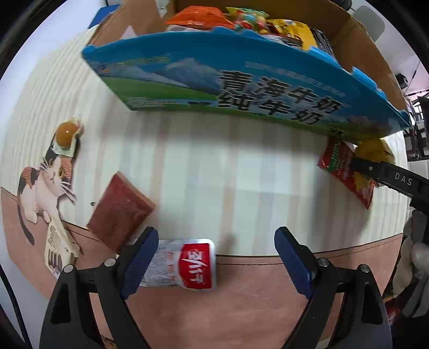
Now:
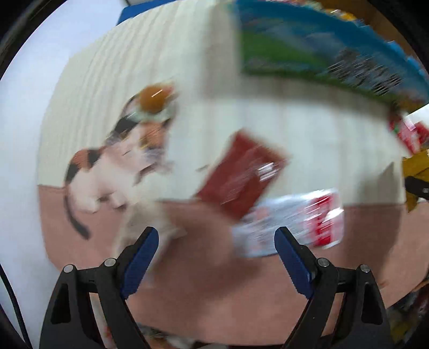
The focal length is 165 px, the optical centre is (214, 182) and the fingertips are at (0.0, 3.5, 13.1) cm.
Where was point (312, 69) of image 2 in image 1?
[198, 101]
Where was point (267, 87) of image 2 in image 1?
[153, 123]
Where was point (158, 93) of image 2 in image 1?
[68, 132]
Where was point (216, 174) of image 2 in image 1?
[100, 210]
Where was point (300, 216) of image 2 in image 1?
[167, 260]
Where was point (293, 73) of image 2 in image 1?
[181, 105]
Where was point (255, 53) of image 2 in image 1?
[130, 94]
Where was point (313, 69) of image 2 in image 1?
[199, 101]
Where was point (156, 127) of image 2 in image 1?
[67, 161]
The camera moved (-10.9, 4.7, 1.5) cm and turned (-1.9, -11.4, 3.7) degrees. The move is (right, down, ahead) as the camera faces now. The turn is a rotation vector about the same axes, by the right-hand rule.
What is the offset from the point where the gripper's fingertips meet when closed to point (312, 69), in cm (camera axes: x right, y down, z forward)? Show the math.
Same point in image 1: (198, 101)
Lens distortion: too large to triangulate
Depth by eye: about 14.3 cm
Right of the camera: about 12.1 cm
Down from the camera: about -14.0 cm
From the fingertips = (right, down, depth) - fingertips = (12.1, -14.0, 14.3) - (0.0, 3.5, 13.1) = (12.1, -17.5, 1.2) cm
Would closing now pinch that exact spot? no
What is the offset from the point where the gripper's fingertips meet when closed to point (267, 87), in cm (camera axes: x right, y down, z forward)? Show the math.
Same point in image 1: (153, 123)
Lens distortion: too large to triangulate
Depth by eye: about 17.5 cm
Right of the camera: about 6.6 cm
Down from the camera: about -11.9 cm
From the fingertips = (right, down, depth) - fingertips = (6.6, -11.9, 17.5) - (0.0, 3.5, 13.1) = (6.6, -15.4, 4.4) cm
Would closing now pinch that exact spot? no
